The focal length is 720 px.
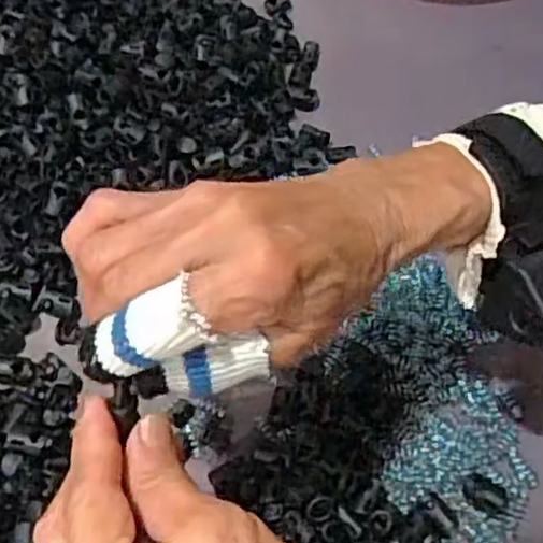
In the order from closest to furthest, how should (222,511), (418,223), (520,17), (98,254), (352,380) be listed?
(222,511)
(98,254)
(418,223)
(352,380)
(520,17)

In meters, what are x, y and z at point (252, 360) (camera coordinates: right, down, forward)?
(-0.006, 0.030, 0.249)

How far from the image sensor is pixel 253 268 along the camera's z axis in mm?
227

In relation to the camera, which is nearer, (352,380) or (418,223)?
(418,223)

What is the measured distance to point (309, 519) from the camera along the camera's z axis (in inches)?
13.84

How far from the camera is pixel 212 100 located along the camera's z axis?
0.46 meters

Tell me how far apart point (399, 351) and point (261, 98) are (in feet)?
0.64

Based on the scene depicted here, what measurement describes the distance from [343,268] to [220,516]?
8.9 centimetres

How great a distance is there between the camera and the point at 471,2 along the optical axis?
56.2 cm

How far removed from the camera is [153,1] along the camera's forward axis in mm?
504

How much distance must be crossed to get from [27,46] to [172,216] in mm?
254

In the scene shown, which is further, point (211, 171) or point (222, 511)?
point (211, 171)

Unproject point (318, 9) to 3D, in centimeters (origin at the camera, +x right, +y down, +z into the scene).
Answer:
(3.7, -20.3, 54.4)

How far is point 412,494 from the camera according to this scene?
1.213 feet

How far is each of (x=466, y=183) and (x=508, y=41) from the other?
307 mm

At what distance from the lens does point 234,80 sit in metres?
0.48

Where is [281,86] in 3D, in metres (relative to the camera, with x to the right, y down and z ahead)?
(0.007, -0.128, 0.493)

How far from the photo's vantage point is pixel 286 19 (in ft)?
1.76

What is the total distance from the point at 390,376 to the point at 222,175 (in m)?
0.15

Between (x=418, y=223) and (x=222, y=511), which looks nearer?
(x=222, y=511)

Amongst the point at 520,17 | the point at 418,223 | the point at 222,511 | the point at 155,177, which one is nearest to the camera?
the point at 222,511

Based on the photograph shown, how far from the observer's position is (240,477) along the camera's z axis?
1.206 ft
